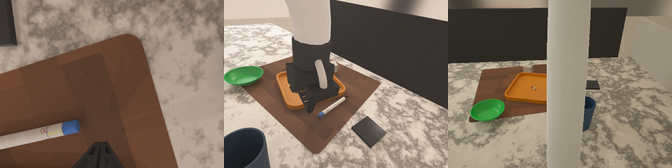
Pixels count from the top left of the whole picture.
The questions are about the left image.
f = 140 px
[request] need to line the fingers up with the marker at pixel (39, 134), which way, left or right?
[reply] left
